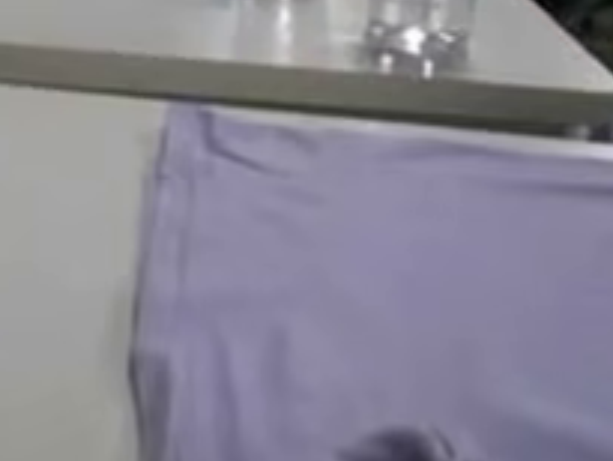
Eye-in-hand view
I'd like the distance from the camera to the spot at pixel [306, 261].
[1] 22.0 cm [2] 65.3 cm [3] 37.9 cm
3

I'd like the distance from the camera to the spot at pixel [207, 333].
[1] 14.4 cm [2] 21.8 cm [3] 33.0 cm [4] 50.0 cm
3

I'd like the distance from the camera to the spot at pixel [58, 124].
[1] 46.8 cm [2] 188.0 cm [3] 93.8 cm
1

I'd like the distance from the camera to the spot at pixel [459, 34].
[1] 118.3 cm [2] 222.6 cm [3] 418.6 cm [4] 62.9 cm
4

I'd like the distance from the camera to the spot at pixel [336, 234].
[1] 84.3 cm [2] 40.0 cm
2

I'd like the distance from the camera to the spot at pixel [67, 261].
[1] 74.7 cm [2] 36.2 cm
2

